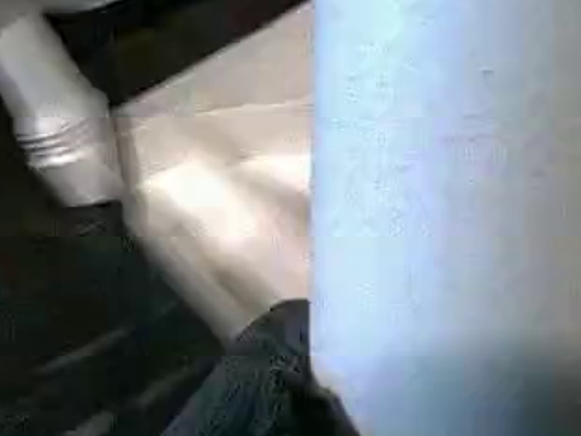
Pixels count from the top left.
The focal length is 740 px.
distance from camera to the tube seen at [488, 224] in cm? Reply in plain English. Around 7.1 centimeters.
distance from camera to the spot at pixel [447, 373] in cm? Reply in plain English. Around 7.4 centimeters.
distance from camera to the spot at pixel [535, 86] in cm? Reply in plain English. Around 6.8 centimeters.
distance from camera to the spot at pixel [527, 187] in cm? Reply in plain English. Around 7.0 centimeters.
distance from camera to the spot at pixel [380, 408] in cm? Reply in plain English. Around 7.8 centimeters.
